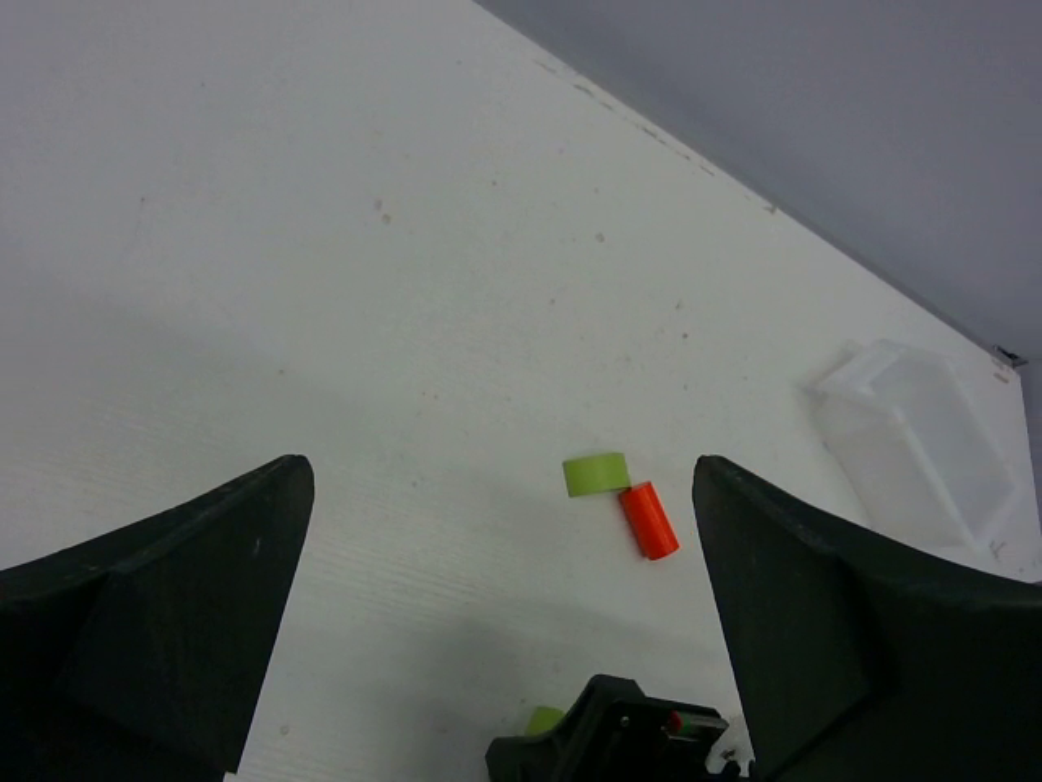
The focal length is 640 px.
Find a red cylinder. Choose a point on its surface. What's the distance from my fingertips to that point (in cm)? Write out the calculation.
Where the fingertips would meet: at (496, 501), depth: about 14.8 cm
Red cylinder: at (642, 505), depth: about 44.2 cm
Ahead = object depth - fingertip depth = 44.2 - 14.8 = 29.4 cm
Right of the fingertips: about 8.5 cm
Down from the fingertips: about 5.2 cm
Total distance = sqrt(ahead^2 + right^2 + down^2) = sqrt(29.4^2 + 8.5^2 + 5.2^2) = 31.0 cm
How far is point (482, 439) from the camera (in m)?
0.415
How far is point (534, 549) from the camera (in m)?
0.409
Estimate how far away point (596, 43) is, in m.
0.564
